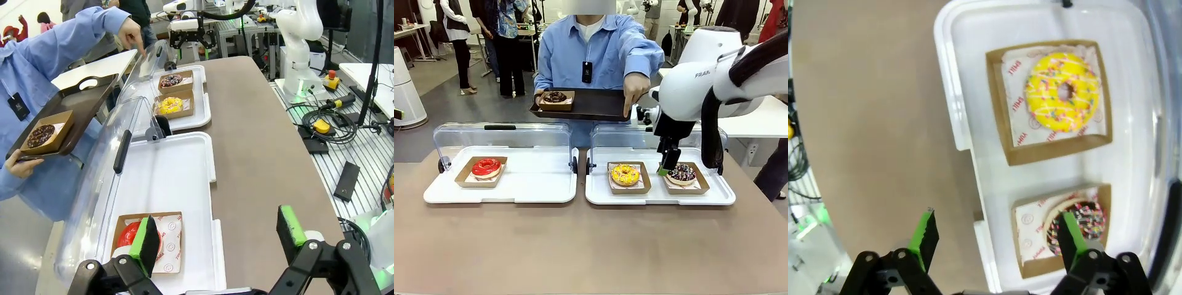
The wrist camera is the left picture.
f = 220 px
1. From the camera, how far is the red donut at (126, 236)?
16.1 inches
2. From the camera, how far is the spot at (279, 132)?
23.9 inches
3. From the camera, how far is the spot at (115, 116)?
18.0 inches
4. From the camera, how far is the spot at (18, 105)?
19.0 inches
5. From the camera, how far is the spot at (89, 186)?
13.4 inches
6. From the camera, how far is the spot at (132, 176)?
22.4 inches
